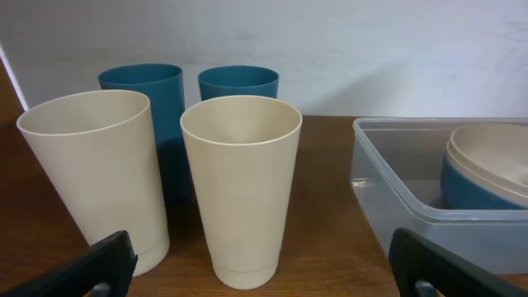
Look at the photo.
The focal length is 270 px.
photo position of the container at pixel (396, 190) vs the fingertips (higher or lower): higher
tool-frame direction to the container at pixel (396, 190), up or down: down
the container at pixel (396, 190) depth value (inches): 9.8
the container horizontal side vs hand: right
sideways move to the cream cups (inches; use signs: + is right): -4.8
